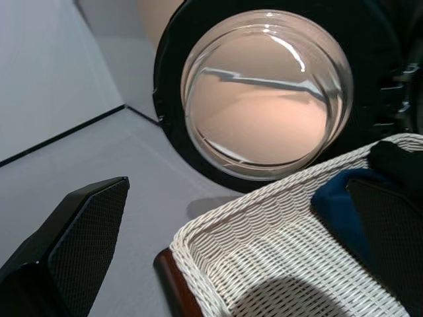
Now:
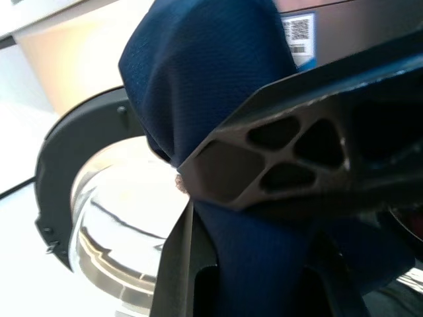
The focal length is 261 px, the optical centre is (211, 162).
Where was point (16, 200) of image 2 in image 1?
[108, 120]
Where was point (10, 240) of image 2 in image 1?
[106, 147]
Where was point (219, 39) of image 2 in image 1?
out of view
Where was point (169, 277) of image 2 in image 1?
on the gripper
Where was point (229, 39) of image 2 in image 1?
out of view
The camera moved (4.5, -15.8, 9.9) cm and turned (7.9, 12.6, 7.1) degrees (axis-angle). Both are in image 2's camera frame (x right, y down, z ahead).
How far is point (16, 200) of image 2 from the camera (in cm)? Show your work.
Same point in image 1: (108, 120)
Lens distortion: too large to triangulate
Estimated depth ≈ 142.2 cm
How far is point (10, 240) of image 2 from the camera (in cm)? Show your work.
Same point in image 1: (106, 147)
Lens distortion: too large to triangulate
Estimated depth ≈ 115.1 cm
